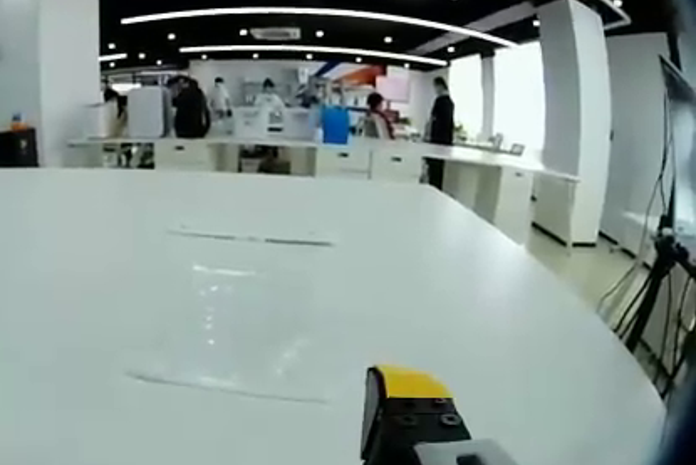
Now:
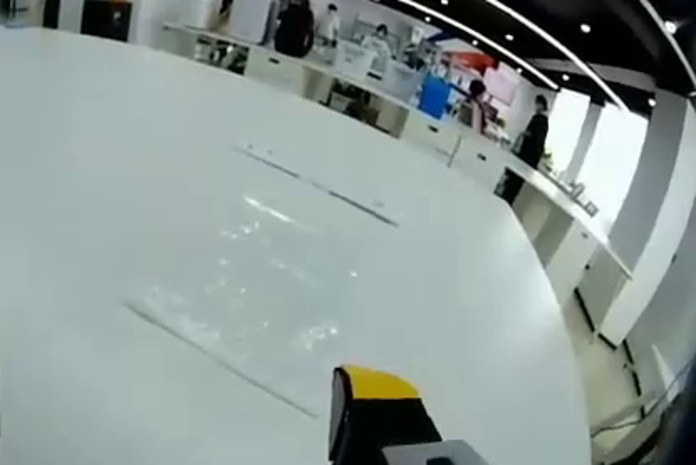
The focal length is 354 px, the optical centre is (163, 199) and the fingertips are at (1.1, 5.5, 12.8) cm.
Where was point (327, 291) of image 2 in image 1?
[293, 314]
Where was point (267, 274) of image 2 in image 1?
[235, 317]
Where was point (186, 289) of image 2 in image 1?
[172, 348]
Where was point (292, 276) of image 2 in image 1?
[258, 313]
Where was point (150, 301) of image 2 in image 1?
[144, 365]
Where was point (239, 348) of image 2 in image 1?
[233, 376]
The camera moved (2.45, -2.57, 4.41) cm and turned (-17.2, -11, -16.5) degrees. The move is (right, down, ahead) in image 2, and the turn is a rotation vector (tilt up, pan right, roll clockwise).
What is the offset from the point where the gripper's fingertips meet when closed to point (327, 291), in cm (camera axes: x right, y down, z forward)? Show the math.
In image 1: (293, 314)
Lens distortion: too large to triangulate
Depth ≈ 31.4 cm
Right of the camera ≈ 16.2 cm
Down from the camera ≈ 9.0 cm
Offset = (right, down, depth) - fingertips = (16.2, 9.0, 31.4) - (1.1, 5.5, 12.8) = (15.1, 3.5, 18.6) cm
Is that point where the fingertips would close? no
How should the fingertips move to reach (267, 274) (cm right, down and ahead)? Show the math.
In image 1: (235, 317)
Lens distortion: too large to triangulate
Depth ≈ 32.3 cm
Right of the camera ≈ 10.0 cm
Down from the camera ≈ 7.1 cm
Offset = (right, down, depth) - fingertips = (10.0, 7.1, 32.3) - (1.1, 5.5, 12.8) = (8.9, 1.6, 19.5) cm
Is that point where the fingertips would close? no
